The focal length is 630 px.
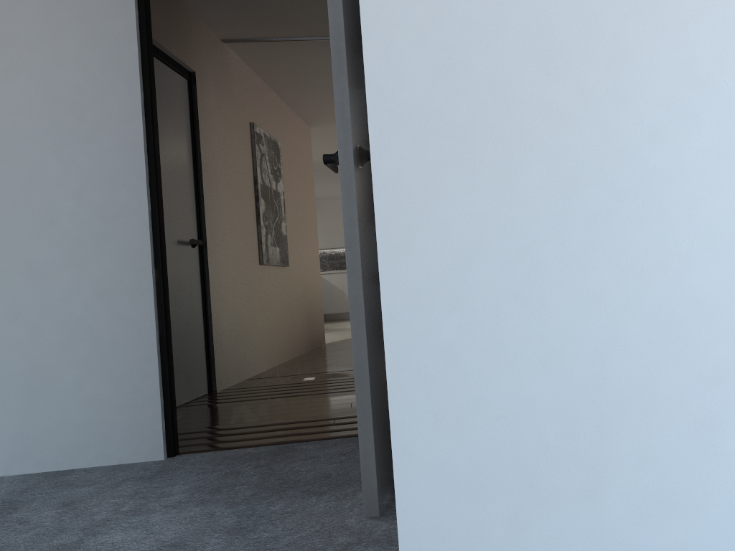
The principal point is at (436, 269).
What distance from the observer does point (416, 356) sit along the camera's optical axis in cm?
105

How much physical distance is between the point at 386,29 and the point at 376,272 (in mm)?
946

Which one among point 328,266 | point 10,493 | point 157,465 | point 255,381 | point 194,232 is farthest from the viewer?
point 328,266

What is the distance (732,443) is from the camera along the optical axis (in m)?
1.03

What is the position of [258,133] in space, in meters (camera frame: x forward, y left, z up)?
(5.26, 1.48, 1.13)

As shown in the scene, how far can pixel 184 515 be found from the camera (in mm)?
1773

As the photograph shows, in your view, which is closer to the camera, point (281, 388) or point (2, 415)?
point (2, 415)

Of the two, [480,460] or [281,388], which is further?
[281,388]

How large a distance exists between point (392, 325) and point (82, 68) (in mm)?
2075

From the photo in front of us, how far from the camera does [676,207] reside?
1.04 m

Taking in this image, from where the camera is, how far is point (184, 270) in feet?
12.6

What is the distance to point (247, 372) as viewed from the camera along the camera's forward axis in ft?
15.3

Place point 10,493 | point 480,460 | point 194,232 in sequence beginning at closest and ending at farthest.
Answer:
point 480,460 → point 10,493 → point 194,232

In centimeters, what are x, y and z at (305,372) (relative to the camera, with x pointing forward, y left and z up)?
(476, 99, -78)

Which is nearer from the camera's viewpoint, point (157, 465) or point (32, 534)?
point (32, 534)

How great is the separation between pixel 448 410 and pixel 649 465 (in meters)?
0.34

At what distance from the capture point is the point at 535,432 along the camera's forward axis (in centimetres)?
104

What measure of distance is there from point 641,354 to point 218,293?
3658 millimetres

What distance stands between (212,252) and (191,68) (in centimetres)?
119

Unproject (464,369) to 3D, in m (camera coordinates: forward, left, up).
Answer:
(1.05, -0.04, -0.17)

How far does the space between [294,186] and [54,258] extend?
13.4ft

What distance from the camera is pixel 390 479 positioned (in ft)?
6.13

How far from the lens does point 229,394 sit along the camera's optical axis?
3938mm
